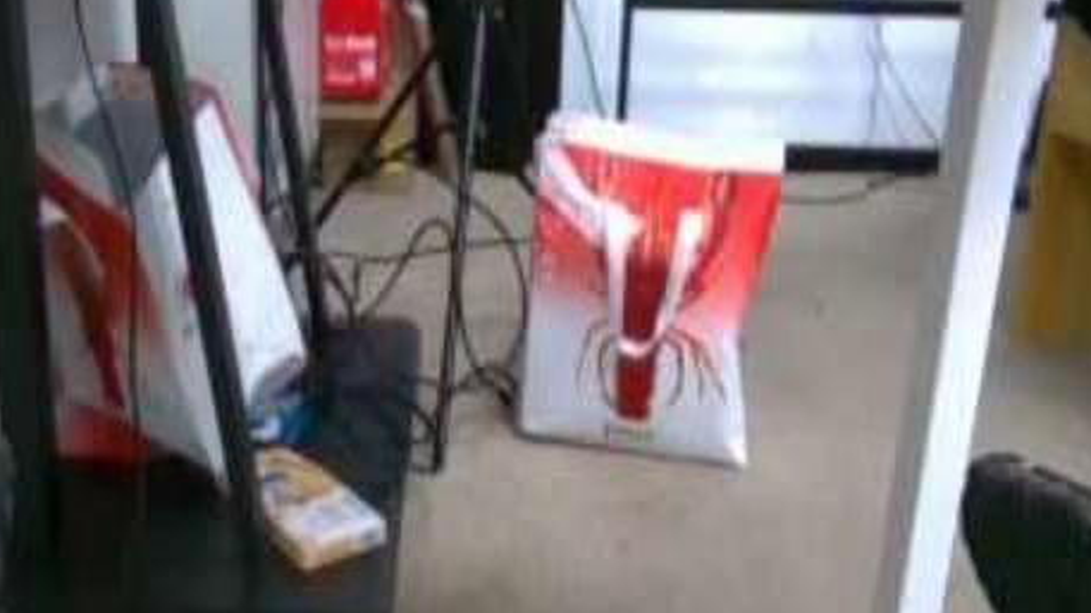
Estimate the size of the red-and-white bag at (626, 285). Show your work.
True size ≈ 25.5 cm
Opposite edges: (536, 274), (749, 302)
Size in the image = √((749 − 536)² + (302 − 274)²) = 215 px
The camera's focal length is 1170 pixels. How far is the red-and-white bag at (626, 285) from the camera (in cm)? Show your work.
Depth = focal length × true size / size in the image = 1170 × 25.5 / 215 = 138.8 cm
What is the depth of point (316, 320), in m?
1.49
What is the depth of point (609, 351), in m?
1.43
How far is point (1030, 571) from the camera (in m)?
0.11
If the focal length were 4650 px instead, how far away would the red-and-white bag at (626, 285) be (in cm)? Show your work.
Depth = focal length × true size / size in the image = 4650 × 25.5 / 215 = 551.5 cm
